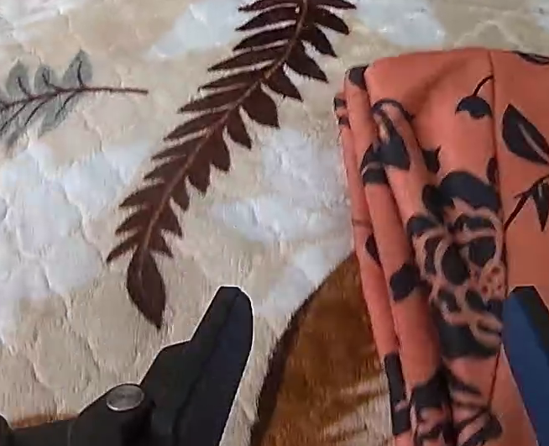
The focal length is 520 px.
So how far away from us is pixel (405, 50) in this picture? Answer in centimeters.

It's roughly 25.0 centimeters from the lens.

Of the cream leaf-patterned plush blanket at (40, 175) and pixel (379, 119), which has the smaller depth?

Pixel (379, 119) sits closer.

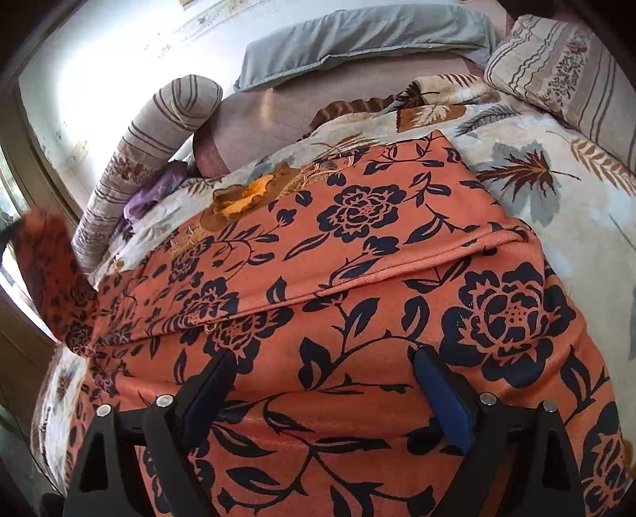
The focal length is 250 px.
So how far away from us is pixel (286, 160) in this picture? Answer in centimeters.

It's roughly 37.6 centimeters from the lens.

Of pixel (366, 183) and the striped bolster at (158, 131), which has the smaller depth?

Pixel (366, 183) sits closer.

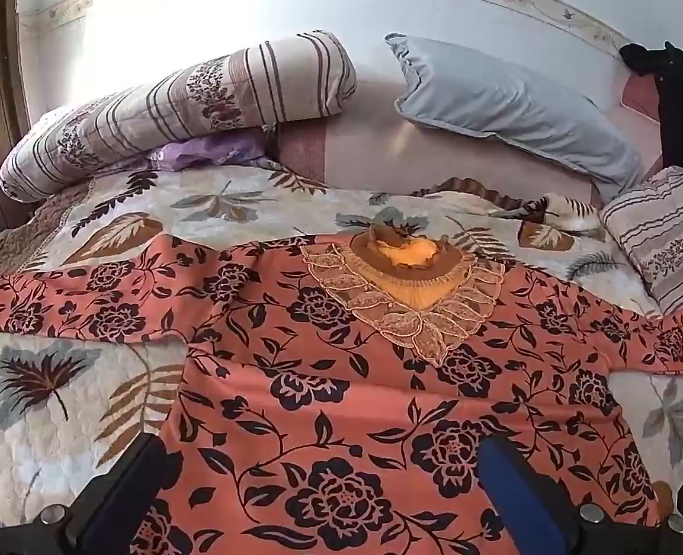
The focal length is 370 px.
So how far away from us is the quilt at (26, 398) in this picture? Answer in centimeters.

It's roughly 23.9 centimeters from the lens.

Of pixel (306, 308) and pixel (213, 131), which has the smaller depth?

Pixel (306, 308) sits closer.

